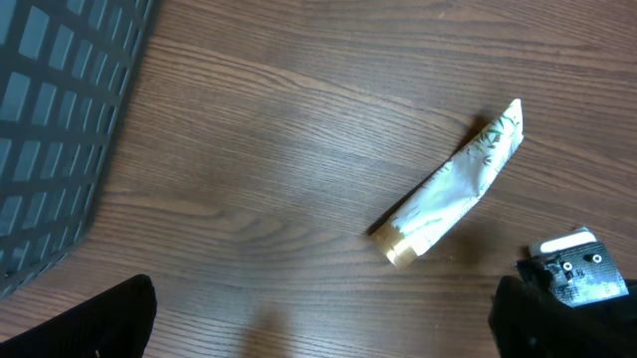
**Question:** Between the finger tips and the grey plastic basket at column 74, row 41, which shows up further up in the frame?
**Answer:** the grey plastic basket at column 74, row 41

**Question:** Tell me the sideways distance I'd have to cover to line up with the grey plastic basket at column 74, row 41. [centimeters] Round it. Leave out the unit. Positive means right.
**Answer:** -16

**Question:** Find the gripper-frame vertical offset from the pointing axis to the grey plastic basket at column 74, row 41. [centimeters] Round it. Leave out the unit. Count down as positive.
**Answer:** -6

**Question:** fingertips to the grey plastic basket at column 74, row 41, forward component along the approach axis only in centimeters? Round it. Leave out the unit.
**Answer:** 16

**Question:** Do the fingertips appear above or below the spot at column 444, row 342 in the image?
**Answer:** above

